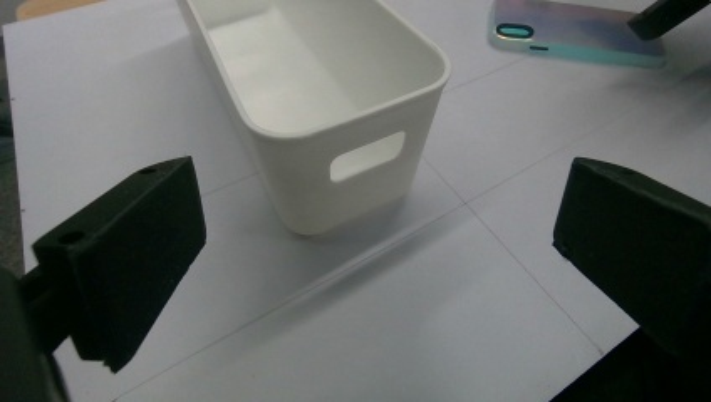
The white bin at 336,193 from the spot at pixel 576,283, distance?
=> 14.6 cm
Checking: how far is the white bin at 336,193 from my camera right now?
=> 18.6 cm
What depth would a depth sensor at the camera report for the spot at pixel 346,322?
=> 19.4 cm
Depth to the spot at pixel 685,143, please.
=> 26.6 cm
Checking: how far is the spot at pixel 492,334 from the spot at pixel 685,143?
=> 21.8 cm
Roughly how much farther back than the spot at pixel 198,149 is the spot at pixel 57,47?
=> 6.8 cm
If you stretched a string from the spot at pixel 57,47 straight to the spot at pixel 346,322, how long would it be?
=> 36.4 cm
